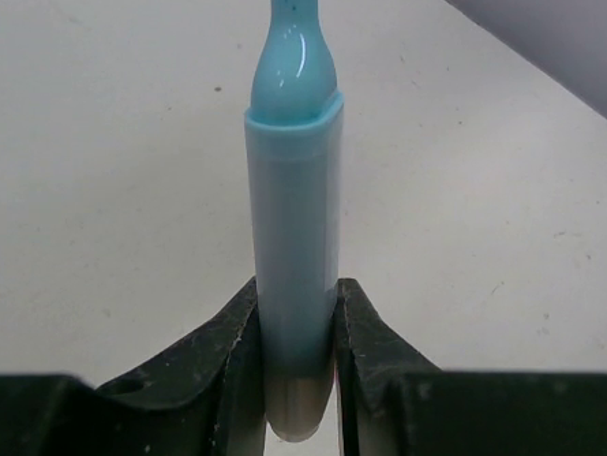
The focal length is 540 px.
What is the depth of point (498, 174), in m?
0.57
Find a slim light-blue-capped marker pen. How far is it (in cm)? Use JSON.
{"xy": [296, 108], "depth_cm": 8.4}
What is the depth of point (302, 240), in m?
0.10
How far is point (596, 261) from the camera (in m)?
0.54
